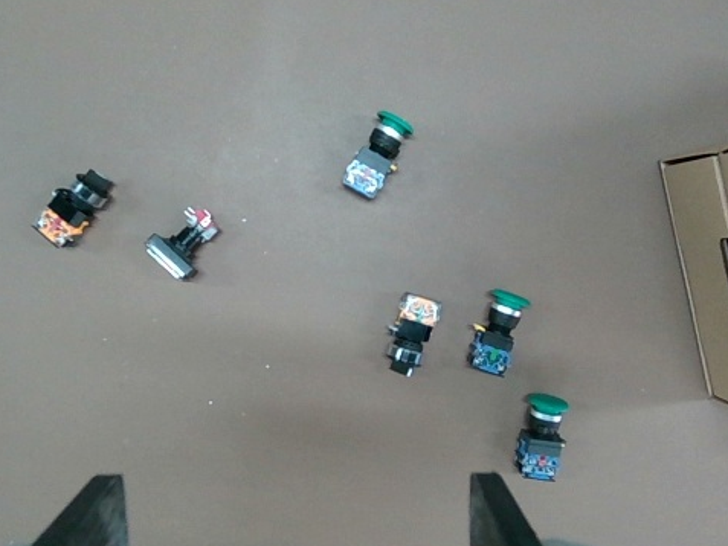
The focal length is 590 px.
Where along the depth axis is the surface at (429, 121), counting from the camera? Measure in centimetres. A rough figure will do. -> 57
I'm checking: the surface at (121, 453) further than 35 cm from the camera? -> Yes
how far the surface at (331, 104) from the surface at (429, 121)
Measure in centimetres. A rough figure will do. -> 10
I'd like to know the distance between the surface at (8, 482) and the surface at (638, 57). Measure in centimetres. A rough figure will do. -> 75
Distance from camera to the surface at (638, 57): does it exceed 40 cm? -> Yes
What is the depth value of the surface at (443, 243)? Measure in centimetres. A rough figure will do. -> 58
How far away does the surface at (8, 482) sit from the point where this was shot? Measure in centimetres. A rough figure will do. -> 57
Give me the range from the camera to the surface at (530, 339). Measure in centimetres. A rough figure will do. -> 59
